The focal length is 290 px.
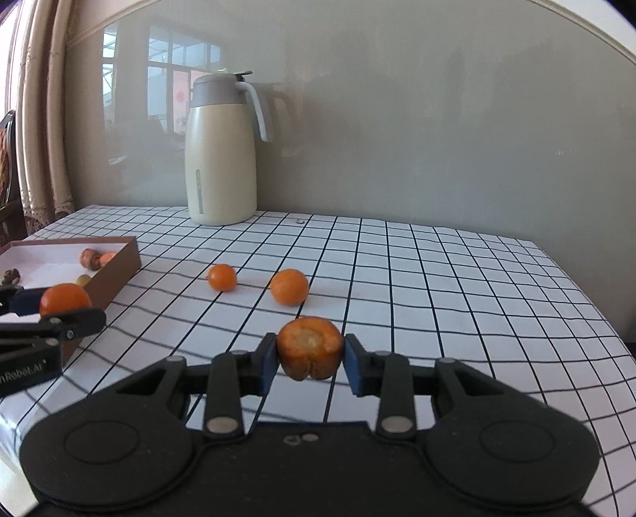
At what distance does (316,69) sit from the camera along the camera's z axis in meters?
0.464

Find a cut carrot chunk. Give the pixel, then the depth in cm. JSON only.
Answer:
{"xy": [309, 352], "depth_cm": 13.2}

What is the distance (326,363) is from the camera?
0.435 feet

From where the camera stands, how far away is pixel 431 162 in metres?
0.502

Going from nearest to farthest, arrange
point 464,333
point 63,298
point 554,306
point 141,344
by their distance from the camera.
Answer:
point 63,298, point 141,344, point 464,333, point 554,306

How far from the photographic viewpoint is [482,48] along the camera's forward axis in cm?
37.1

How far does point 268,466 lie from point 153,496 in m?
0.022

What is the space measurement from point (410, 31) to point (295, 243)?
0.457 meters

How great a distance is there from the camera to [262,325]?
0.925 ft

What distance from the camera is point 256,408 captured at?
0.196m

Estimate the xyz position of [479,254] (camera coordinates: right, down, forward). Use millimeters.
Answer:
(280, -28, 439)

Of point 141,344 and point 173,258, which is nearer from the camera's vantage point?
point 141,344

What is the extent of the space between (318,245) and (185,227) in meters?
0.255

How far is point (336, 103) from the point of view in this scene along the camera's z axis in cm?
48.8

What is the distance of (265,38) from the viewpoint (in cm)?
44.7

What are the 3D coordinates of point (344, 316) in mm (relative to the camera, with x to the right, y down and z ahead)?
(33, 46, 297)

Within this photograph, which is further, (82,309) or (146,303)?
(146,303)

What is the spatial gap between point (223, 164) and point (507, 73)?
0.570 metres
